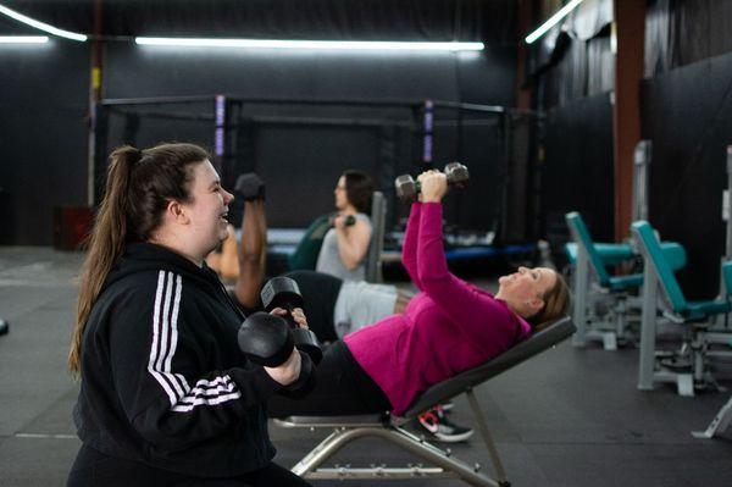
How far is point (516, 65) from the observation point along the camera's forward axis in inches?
520

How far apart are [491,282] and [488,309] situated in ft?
23.3

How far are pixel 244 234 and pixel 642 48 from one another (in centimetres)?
582

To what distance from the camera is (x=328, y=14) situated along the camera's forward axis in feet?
37.7

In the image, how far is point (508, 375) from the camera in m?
5.16

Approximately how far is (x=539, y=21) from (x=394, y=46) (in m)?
2.51

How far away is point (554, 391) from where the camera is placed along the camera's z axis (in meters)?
4.74

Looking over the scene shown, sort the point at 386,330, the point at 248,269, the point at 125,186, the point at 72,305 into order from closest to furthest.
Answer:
the point at 125,186, the point at 386,330, the point at 248,269, the point at 72,305

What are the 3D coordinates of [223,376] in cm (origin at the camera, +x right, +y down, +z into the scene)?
(-23, 21, 147)

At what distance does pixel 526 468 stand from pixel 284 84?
10347mm

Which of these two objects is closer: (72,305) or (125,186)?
(125,186)

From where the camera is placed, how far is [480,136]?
12.5 m

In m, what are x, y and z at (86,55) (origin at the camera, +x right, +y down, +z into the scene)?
(-3.92, -2.63, 12.85)

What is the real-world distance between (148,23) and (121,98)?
5.28 ft

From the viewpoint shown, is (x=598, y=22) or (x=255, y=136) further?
(x=255, y=136)

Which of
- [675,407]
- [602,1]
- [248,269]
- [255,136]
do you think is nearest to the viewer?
[248,269]

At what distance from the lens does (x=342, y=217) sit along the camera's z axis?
4332mm

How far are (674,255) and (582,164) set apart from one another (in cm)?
455

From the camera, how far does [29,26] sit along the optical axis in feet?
37.3

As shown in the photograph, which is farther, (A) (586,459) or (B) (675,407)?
(B) (675,407)

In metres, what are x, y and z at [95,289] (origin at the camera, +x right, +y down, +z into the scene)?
(-0.46, 0.08, 1.56)

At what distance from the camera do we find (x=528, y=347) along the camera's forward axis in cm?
281

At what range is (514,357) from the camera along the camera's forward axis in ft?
9.23
